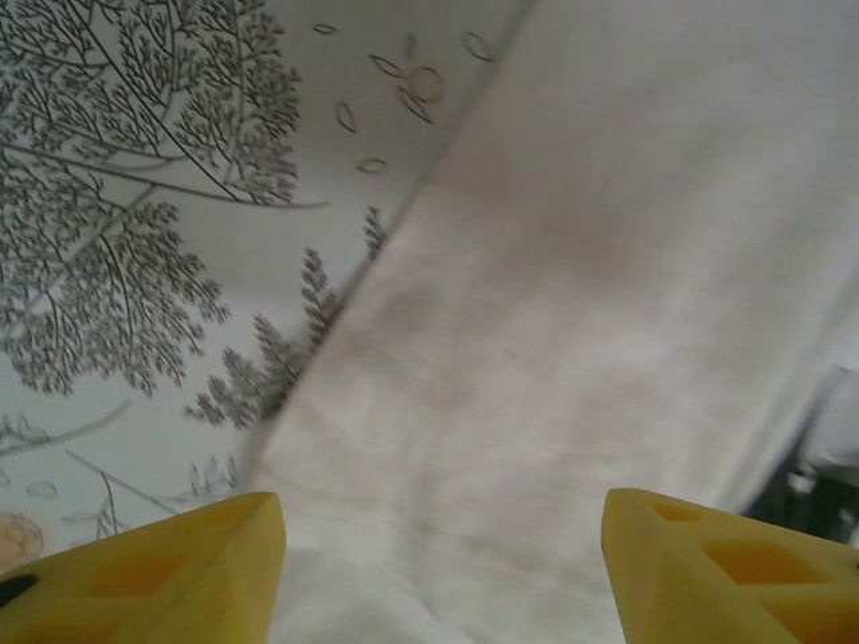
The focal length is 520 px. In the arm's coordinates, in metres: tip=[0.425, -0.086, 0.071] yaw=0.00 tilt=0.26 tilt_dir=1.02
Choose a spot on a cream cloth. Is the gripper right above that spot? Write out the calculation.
Cream cloth: at (604, 305)
Where the gripper would land: (417, 411)
Error right in the picture ≈ 0.050 m
Error up in the picture ≈ 0.027 m
Picture right, in the arm's axes = (cos(yaw), sin(yaw)) = (cos(0.00), sin(0.00)) = (1.000, 0.000)
Picture up, in the arm's axes = (-sin(yaw), cos(yaw)) = (0.000, 1.000)
Move = error right × picture right + error up × picture up = 0.050 × (1.000, 0.000) + 0.027 × (0.000, 1.000) = (0.050, 0.027) m
Target = tip + move = (0.425, -0.086) + (0.050, 0.027) = (0.475, -0.059) m
Distance to move = √(0.050² + 0.027²) = 0.057 m
Lined up (within 0.02 m)? 0.057 ≥ 0.02, so no
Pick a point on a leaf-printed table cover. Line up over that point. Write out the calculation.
Leaf-printed table cover: at (212, 157)
Where the gripper would land: (417, 411)
Error right in the picture ≈ -0.045 m
Error up in the picture ≈ 0.065 m
Picture right, in the arm's axes = (cos(yaw), sin(yaw)) = (cos(0.00), sin(0.00)) = (1.000, 0.000)
Picture up, in the arm's axes = (-sin(yaw), cos(yaw)) = (0.000, 1.000)
Move = error right × picture right + error up × picture up = -0.045 × (1.000, 0.000) + 0.065 × (0.000, 1.000) = (-0.045, 0.065) m
Target = tip + move = (0.425, -0.086) + (-0.045, 0.065) = (0.380, -0.021) m
Distance to move = √((-0.045)² + 0.065²) = 0.079 m
Lined up to begin with (within 0.02 m)? 0.079 ≥ 0.02, so no
